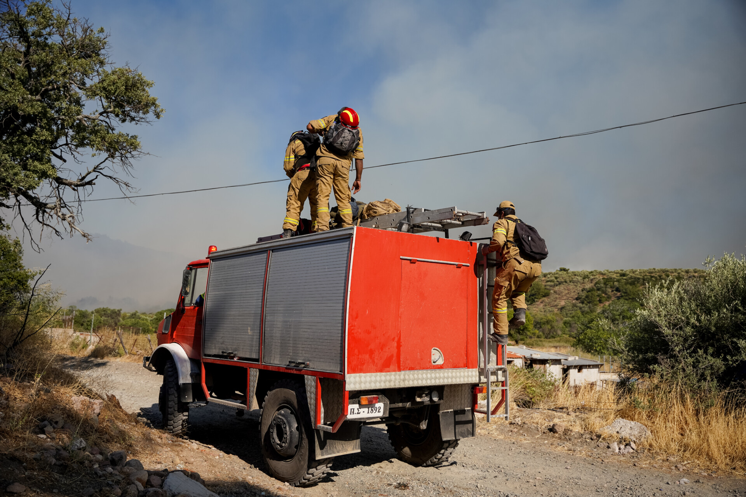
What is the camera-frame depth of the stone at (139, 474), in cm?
483.6
